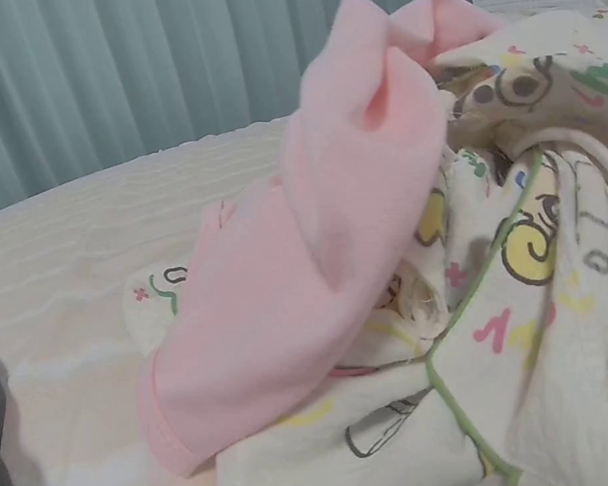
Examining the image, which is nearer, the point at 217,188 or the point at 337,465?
the point at 337,465

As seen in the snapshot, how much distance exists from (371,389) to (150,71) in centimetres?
135.3

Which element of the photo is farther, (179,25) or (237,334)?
(179,25)

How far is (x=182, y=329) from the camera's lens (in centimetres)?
10.2

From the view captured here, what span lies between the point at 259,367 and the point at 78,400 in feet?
0.346

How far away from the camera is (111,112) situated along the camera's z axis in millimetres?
1135

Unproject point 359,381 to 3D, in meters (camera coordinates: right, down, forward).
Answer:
(0.015, 0.034, 0.082)

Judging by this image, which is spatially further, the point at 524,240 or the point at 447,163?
the point at 447,163

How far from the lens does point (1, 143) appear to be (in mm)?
1030

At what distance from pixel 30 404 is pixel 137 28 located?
4.394 ft

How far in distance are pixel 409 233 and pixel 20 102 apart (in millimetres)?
1504

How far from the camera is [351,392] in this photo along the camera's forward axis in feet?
0.264

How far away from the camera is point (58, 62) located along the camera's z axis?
1.012m

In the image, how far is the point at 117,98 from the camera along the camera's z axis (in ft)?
3.692

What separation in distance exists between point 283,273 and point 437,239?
4.4 cm

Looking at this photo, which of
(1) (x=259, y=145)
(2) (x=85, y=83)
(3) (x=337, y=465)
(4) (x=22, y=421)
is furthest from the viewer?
(2) (x=85, y=83)

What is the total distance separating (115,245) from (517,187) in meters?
0.297

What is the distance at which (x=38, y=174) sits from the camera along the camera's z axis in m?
1.117

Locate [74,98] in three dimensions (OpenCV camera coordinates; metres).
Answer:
(-0.787, -0.574, 1.074)

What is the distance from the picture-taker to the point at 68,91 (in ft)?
3.472

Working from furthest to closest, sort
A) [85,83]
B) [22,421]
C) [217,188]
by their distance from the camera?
[85,83] → [217,188] → [22,421]

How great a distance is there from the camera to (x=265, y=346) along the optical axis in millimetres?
78

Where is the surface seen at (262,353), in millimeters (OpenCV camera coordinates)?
(-9, 26, 77)
